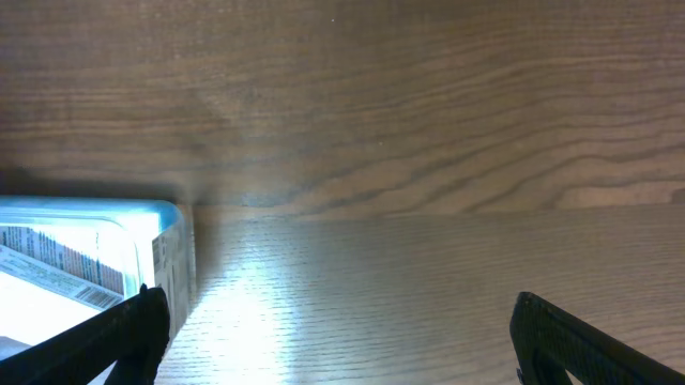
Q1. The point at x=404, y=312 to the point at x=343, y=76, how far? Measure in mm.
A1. 207 mm

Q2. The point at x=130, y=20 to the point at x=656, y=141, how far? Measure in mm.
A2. 431 mm

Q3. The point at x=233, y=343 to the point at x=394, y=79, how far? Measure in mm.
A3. 262 mm

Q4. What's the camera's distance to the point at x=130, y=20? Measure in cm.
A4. 25.7 cm

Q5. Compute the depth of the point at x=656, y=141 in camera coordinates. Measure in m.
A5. 0.287 m

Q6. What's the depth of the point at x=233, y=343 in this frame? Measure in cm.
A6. 30.4 cm

